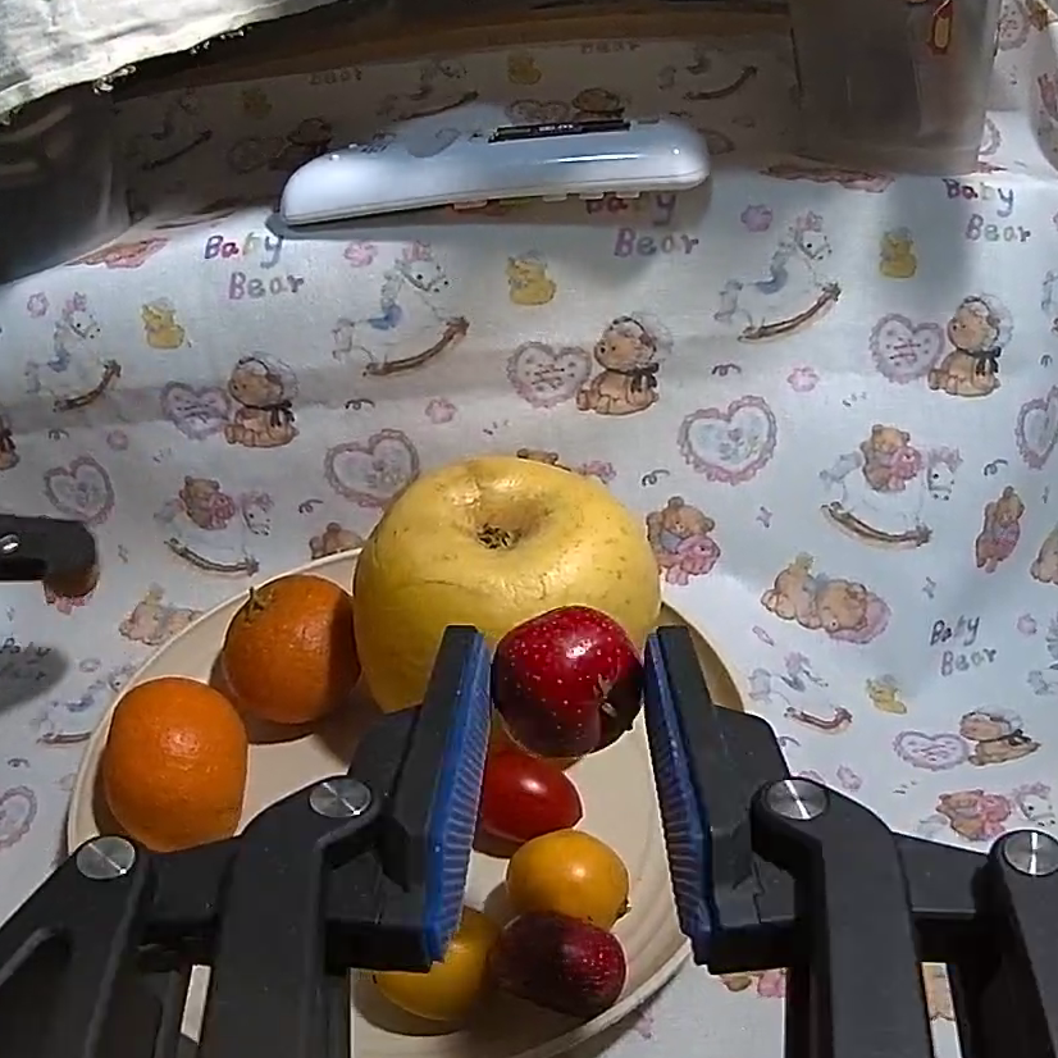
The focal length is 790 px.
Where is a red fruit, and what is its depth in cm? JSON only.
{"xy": [570, 680], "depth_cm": 11.8}
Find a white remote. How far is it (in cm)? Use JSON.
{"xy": [497, 168], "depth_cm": 23.0}
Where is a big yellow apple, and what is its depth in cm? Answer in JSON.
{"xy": [506, 575], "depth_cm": 19.1}
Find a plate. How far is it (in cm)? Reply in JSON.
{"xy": [388, 1056], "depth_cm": 13.2}
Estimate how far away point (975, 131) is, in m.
0.253
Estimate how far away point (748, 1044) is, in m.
0.138
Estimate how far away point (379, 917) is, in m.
0.066
